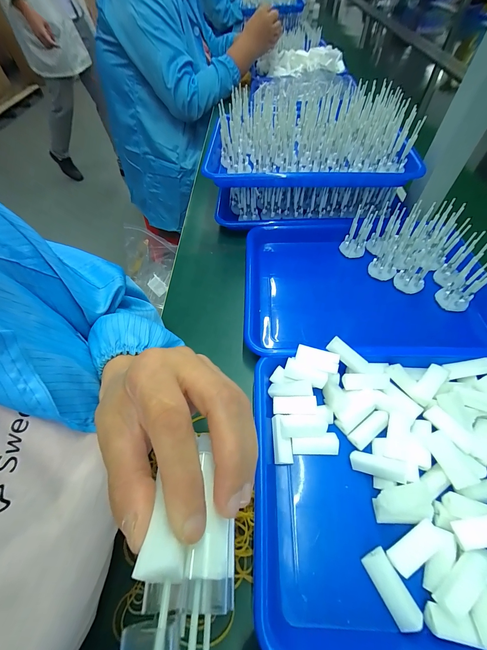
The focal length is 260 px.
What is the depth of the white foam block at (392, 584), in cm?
20.5
